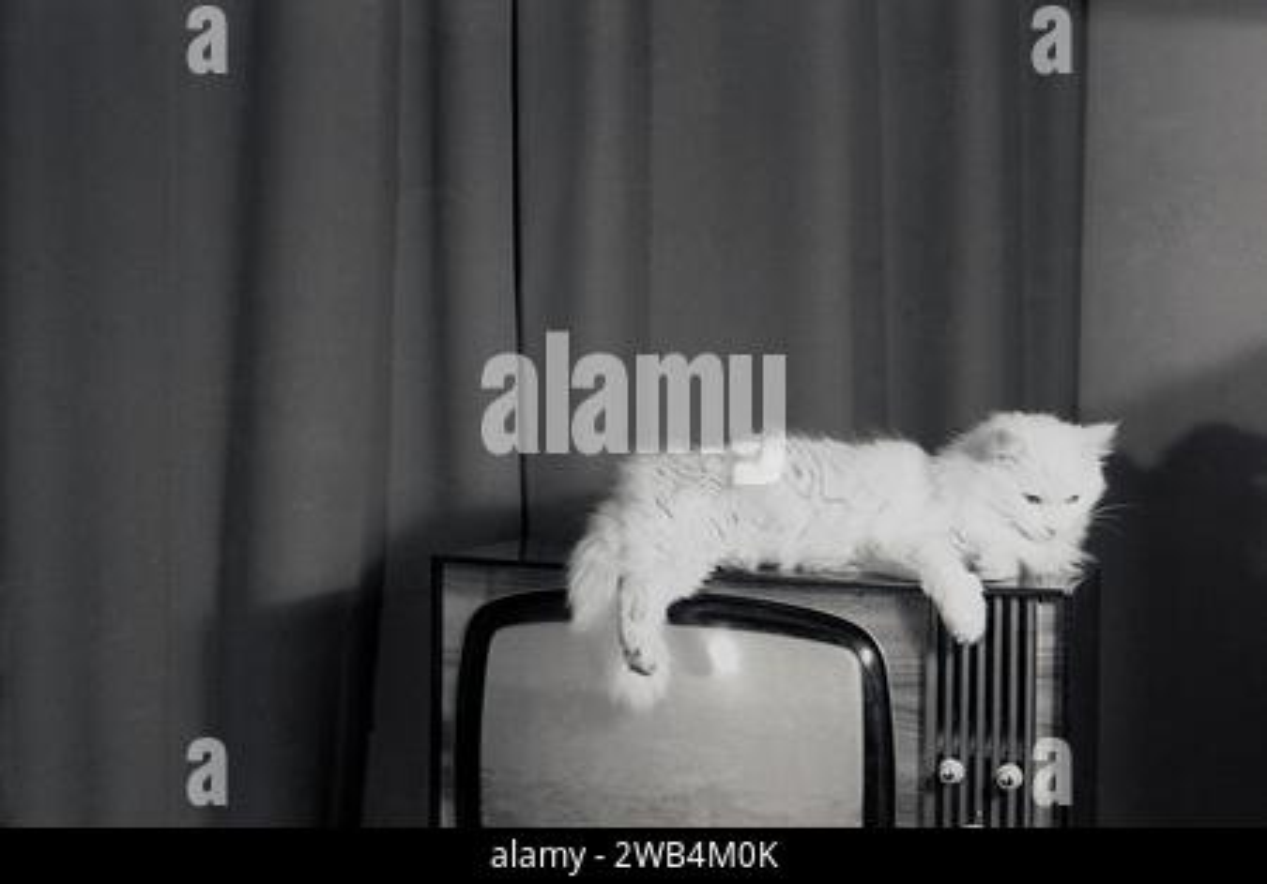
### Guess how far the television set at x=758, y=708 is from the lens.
The television set at x=758, y=708 lies at roughly 202.6cm from the camera.

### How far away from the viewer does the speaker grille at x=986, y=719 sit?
Looking through the camera, the speaker grille at x=986, y=719 is about 195.9cm away.

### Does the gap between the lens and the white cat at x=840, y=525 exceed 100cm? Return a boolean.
true

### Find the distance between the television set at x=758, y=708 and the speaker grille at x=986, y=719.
The television set at x=758, y=708 and the speaker grille at x=986, y=719 are 22.2cm apart.

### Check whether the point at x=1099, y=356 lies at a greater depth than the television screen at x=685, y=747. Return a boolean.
true

